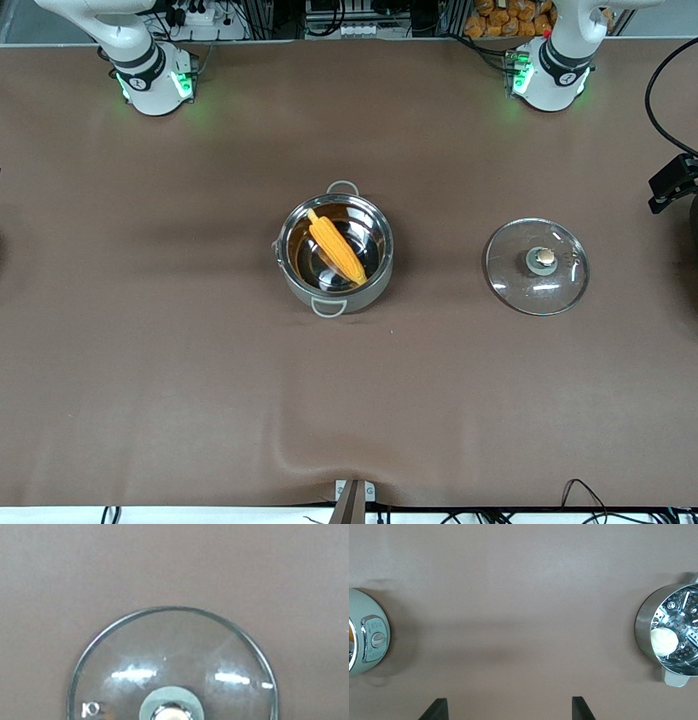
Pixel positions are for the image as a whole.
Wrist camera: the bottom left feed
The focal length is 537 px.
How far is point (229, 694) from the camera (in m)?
0.615
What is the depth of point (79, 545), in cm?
60.7
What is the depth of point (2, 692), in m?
0.616
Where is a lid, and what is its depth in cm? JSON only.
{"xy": [173, 712], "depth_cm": 56.0}
